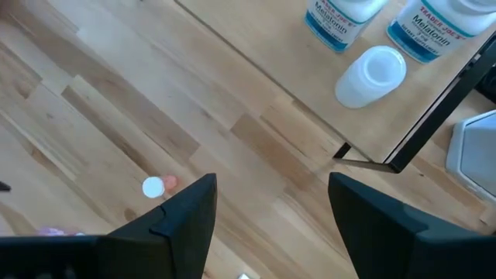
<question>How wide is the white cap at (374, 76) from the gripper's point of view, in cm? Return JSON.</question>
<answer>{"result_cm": 3.0}</answer>
